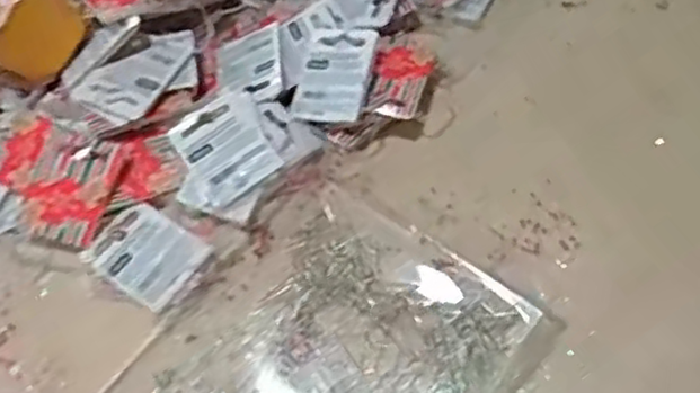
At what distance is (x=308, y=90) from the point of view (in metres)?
0.459

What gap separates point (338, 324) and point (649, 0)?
28.9 cm

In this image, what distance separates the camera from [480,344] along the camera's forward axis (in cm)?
39.1

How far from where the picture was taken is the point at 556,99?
1.489 feet

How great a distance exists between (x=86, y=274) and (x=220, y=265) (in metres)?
0.071

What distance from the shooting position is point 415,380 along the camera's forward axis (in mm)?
385

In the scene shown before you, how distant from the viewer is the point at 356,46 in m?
0.456

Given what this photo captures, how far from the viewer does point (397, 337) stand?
1.305 feet

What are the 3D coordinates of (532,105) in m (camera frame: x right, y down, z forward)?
(0.110, -0.055, 0.459)

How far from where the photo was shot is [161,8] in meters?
0.477

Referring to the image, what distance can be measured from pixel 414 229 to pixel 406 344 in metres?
0.067

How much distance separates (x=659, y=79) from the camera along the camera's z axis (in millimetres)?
449

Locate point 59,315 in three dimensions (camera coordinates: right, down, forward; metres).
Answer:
(-0.152, 0.062, 0.432)

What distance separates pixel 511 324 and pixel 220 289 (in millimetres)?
157

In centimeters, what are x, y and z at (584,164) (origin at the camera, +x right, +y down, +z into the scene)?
(13.0, -1.7, 42.0)

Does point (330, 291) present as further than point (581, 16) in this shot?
No

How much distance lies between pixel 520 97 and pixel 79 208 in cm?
26.1

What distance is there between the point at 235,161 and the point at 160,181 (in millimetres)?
47

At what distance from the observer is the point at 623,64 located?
0.457 metres

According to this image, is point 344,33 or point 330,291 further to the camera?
point 344,33
